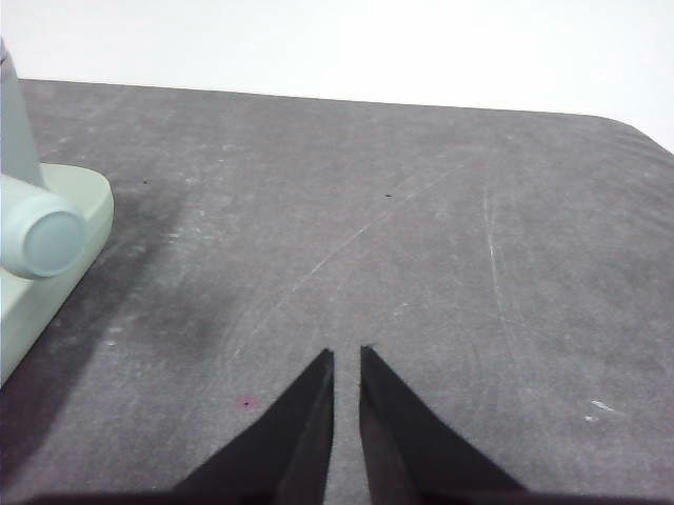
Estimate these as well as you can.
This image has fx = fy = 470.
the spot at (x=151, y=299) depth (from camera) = 30.7 centimeters
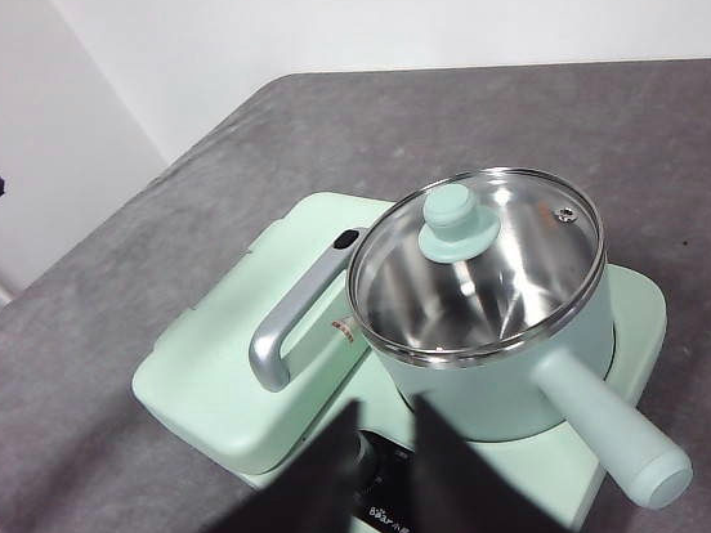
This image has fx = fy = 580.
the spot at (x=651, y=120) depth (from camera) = 60.0 centimeters
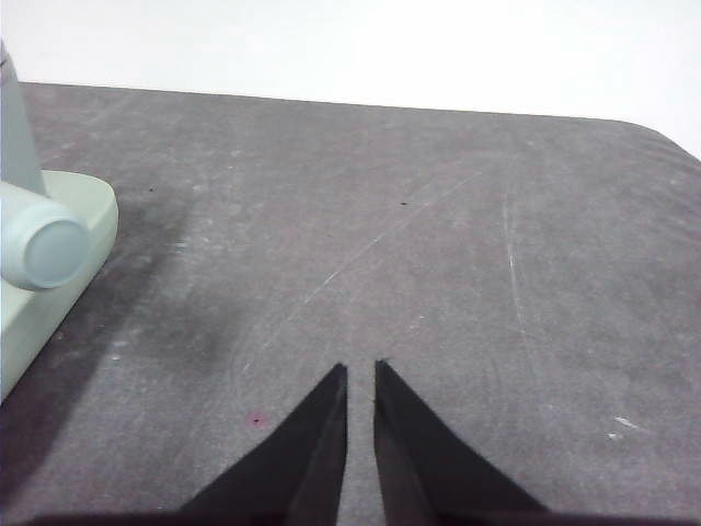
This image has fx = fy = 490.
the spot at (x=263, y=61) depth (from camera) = 66.1 centimeters
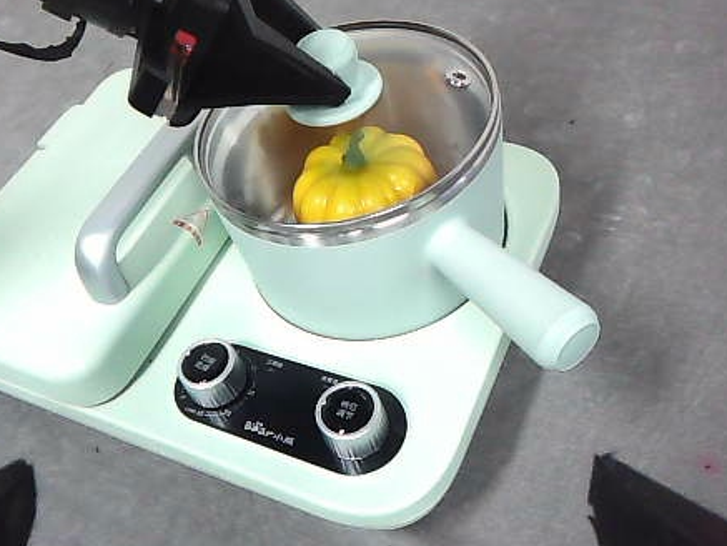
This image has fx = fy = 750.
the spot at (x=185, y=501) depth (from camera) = 42.2 centimeters
